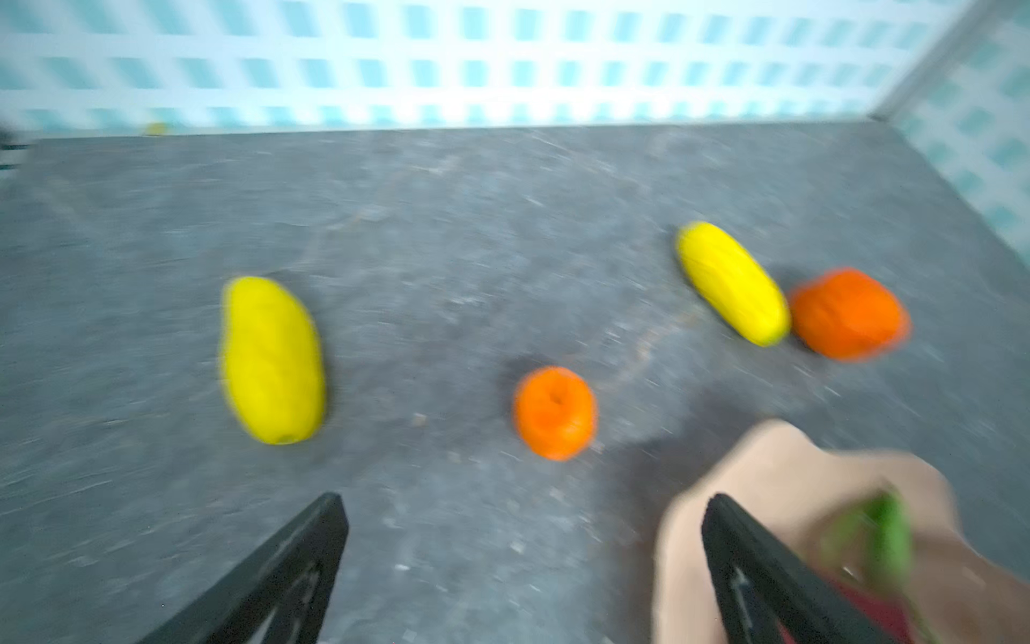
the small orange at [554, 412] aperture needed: 0.060 metres.
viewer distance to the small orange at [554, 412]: 0.252 metres.
